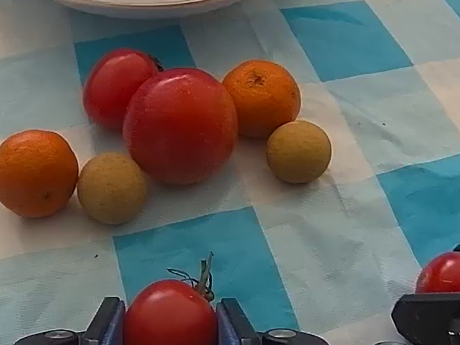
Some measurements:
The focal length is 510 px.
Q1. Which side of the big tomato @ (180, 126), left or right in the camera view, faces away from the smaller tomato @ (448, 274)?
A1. left

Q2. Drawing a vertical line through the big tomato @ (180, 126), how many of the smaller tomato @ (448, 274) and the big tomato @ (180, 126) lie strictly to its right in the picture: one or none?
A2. one

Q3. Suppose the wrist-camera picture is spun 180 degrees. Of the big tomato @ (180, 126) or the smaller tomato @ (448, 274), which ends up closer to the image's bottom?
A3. the big tomato

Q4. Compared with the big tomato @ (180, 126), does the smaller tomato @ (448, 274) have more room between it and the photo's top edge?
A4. yes

